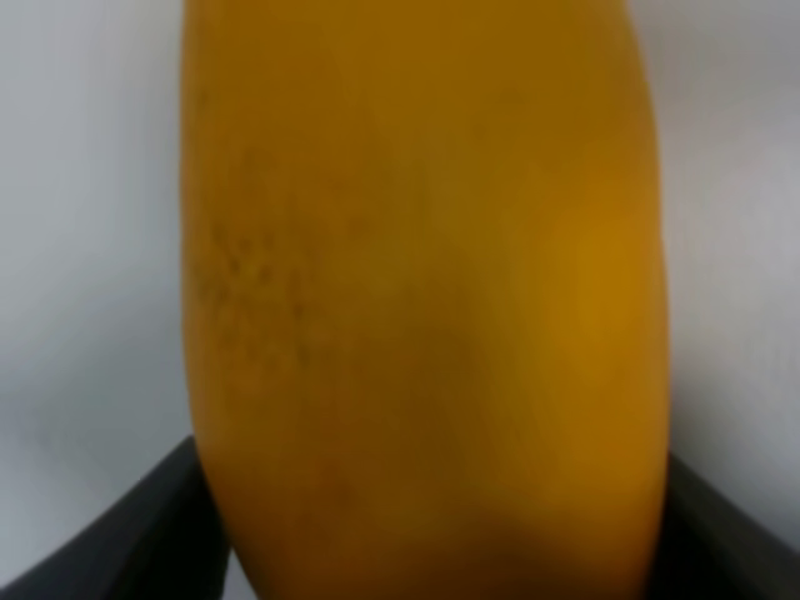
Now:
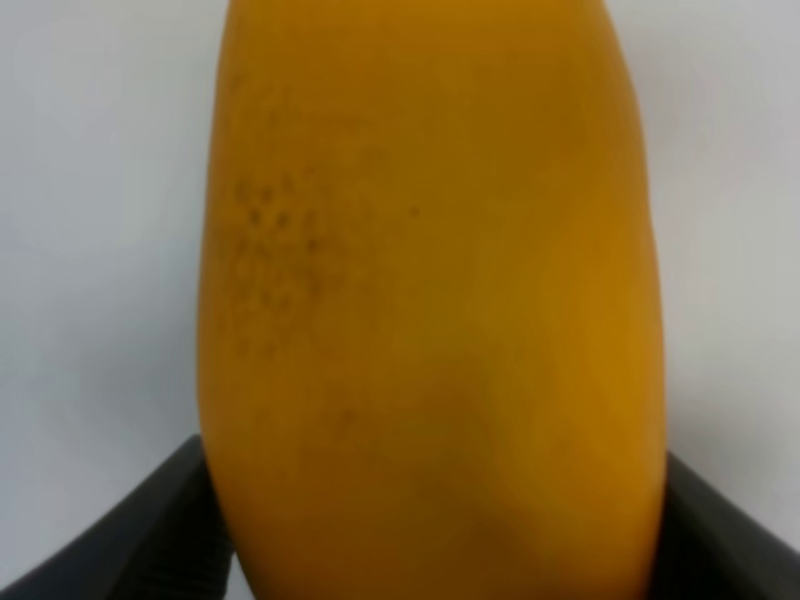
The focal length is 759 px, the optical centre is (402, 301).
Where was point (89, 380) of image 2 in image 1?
out of view
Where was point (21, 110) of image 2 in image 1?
out of view
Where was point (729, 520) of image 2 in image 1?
on the gripper
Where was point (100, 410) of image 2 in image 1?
out of view
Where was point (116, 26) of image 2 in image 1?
out of view
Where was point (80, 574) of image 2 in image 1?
on the gripper
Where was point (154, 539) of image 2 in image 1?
on the gripper
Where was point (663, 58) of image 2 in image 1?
out of view
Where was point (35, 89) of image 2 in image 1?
out of view
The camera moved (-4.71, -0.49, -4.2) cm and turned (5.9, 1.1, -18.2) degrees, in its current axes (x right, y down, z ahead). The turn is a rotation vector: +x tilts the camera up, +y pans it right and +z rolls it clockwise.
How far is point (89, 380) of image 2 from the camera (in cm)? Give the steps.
Same point in image 1: out of view, so can't triangulate
Depth ≈ 22.6 cm
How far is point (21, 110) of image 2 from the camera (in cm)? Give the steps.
Same point in image 1: out of view, so can't triangulate
Depth ≈ 22.8 cm
